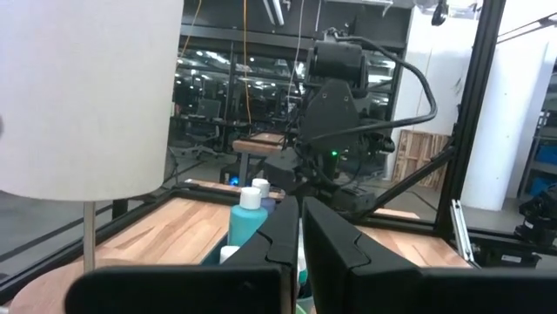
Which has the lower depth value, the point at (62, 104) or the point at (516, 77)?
point at (62, 104)

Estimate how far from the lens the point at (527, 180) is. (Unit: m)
3.49

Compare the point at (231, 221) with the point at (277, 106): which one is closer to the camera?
point at (231, 221)

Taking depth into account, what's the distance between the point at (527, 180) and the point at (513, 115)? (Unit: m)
0.96

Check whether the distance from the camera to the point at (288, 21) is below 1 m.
no

